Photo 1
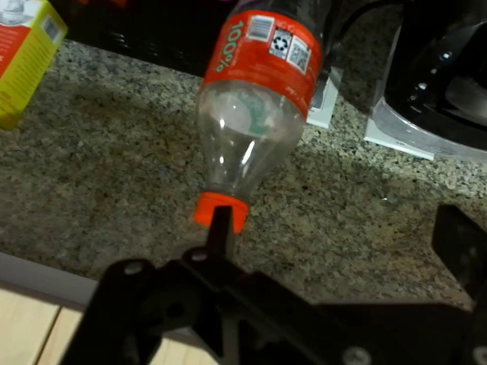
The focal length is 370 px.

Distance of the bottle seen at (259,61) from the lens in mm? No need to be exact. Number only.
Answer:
215
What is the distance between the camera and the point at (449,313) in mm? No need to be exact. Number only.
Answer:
91
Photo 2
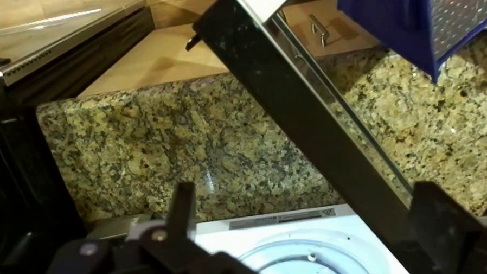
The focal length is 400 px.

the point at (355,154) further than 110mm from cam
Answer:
Yes
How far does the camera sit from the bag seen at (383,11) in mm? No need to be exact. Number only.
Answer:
445
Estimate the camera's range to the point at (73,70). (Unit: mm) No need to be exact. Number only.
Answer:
702
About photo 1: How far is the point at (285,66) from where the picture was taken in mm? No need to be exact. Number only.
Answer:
217
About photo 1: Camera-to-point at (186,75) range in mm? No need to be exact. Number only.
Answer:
602
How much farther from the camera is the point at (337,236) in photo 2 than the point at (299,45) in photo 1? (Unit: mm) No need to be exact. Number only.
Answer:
370
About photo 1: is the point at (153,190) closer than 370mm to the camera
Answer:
No
